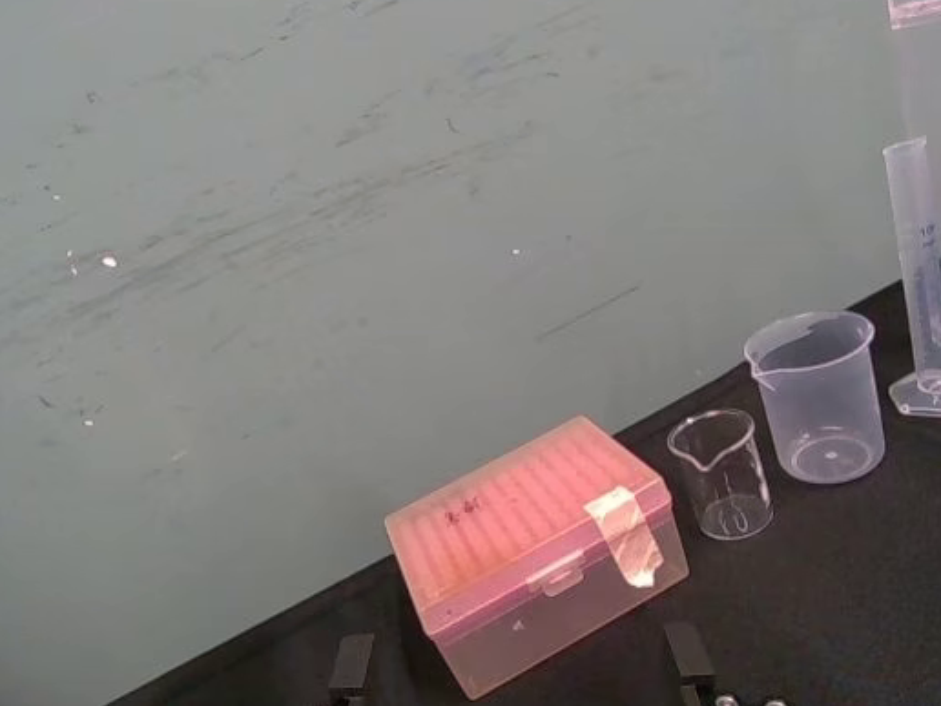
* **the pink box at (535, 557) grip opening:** 0.12 meters.
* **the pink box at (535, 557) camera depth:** 0.31 meters.
